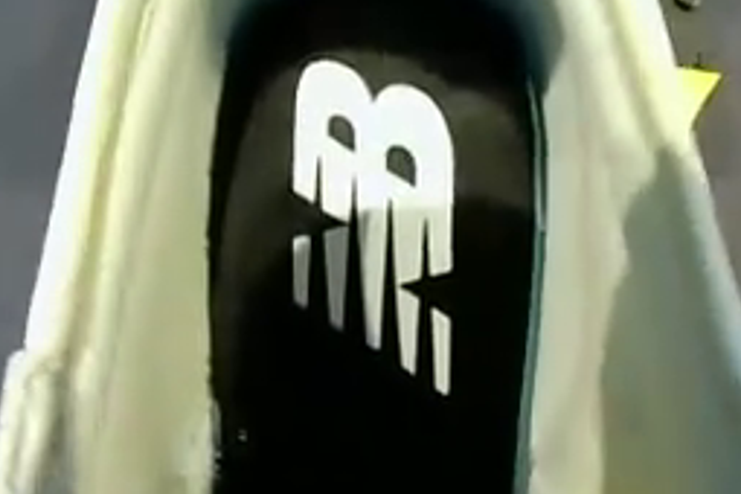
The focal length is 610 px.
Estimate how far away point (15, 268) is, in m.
0.146
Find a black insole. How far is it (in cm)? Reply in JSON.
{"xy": [373, 236], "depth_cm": 10.7}
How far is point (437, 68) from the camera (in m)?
0.104
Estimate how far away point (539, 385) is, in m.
0.109
